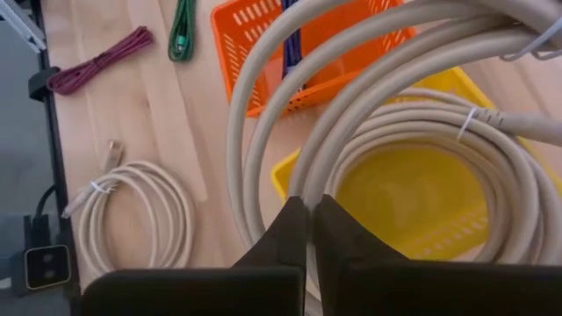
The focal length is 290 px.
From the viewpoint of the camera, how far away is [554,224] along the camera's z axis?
0.131 metres

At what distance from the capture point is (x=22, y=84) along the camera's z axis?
1.397 feet

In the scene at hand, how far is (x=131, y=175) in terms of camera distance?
0.316 m

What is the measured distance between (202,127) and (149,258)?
0.508ft

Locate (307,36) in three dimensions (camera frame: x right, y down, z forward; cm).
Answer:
(2.9, -12.4, 28.5)

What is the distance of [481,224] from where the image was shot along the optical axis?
0.190 meters

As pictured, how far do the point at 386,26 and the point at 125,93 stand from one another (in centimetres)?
35.7

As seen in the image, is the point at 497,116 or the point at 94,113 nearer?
the point at 497,116

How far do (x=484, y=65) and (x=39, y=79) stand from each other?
53.9 cm

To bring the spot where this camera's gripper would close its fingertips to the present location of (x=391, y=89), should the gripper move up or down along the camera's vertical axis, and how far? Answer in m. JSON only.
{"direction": "up", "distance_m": 0.041}

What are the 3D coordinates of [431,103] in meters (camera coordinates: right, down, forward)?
(0.097, -0.036, 0.179)

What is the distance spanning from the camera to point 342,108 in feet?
0.319

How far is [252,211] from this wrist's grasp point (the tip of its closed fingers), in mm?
21

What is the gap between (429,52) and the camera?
3.41 inches

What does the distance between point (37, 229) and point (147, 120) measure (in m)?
0.178

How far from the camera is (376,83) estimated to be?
0.305 feet

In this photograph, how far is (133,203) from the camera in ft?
1.079

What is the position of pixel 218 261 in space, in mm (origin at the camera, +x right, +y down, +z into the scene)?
(-61, 102, 286)

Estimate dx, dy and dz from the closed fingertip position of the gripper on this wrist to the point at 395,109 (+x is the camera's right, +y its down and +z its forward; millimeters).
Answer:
(66, -52, 76)

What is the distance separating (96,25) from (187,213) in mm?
310

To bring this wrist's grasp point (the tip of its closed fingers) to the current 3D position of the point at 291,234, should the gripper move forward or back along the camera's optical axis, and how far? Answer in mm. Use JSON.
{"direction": "back", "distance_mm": 37}

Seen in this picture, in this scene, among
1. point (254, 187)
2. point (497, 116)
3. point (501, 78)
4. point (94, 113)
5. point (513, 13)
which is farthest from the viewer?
point (94, 113)

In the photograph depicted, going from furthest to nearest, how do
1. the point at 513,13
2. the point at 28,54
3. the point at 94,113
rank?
the point at 28,54 → the point at 94,113 → the point at 513,13

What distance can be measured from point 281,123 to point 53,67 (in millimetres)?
356

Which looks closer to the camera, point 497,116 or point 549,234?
point 549,234

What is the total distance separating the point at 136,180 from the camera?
1.027ft

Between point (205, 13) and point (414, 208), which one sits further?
point (205, 13)
